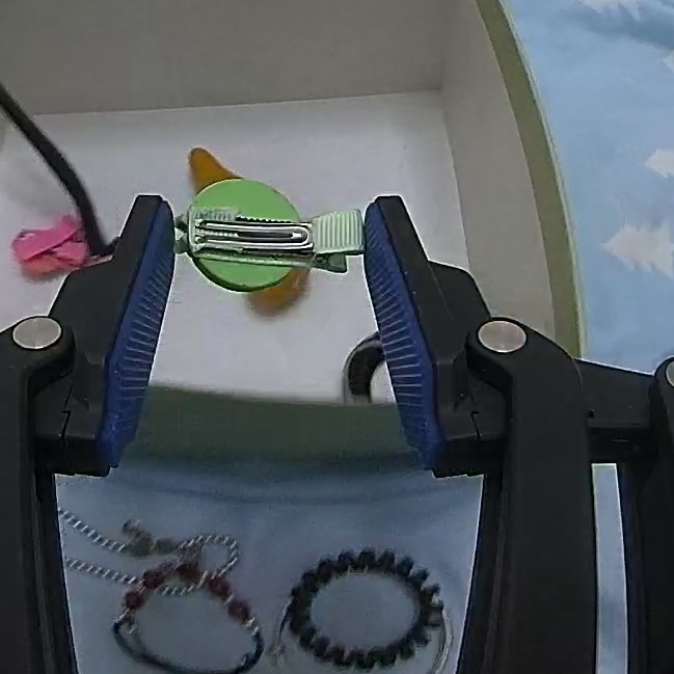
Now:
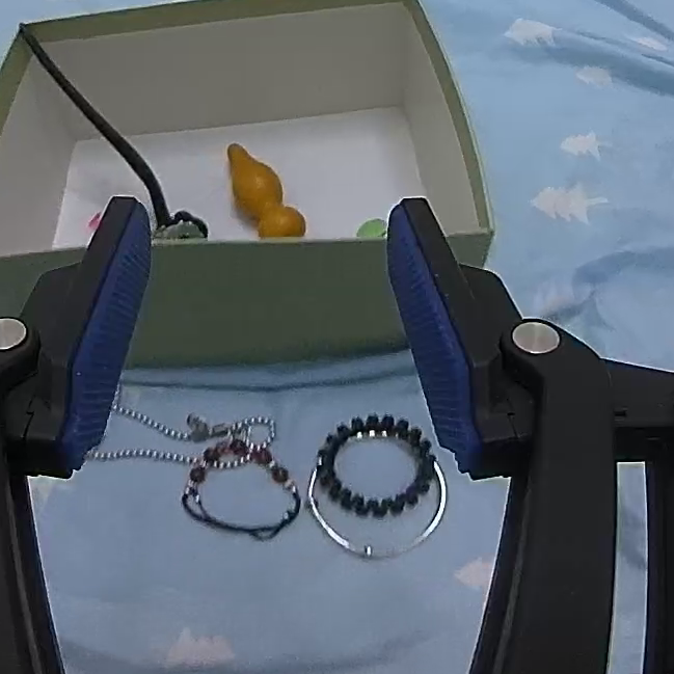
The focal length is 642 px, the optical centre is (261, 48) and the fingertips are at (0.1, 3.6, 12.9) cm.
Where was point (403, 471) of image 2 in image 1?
[398, 618]
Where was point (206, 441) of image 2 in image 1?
[147, 559]
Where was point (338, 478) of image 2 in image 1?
[313, 622]
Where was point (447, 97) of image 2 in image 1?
[511, 91]
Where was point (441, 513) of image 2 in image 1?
[441, 668]
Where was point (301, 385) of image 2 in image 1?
[275, 500]
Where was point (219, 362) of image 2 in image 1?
[168, 460]
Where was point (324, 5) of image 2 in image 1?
out of view
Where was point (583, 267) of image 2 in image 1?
[669, 348]
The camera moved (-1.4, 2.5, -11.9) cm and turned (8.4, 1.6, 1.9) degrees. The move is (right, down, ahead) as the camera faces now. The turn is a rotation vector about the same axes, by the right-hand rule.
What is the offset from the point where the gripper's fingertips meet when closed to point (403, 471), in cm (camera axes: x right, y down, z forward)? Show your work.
In image 1: (398, 618)
Lens distortion: too large to triangulate
Estimated depth ≈ 24.7 cm
Right of the camera ≈ 6.7 cm
Down from the camera ≈ 19.8 cm
From the fingertips = (right, down, depth) - fingertips = (6.7, 19.8, 24.7) - (0.1, 3.6, 12.9) = (6.6, 16.2, 11.8) cm
Between the fingers? no
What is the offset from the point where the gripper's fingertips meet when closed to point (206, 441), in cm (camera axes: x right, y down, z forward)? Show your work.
In image 1: (147, 559)
Lens distortion: too large to triangulate
Estimated depth ≈ 27.1 cm
Right of the camera ≈ -2.7 cm
Down from the camera ≈ 19.3 cm
From the fingertips = (right, down, depth) - fingertips = (-2.7, 19.3, 27.1) - (0.1, 3.6, 12.9) = (-2.8, 15.7, 14.2) cm
Between the fingers? no
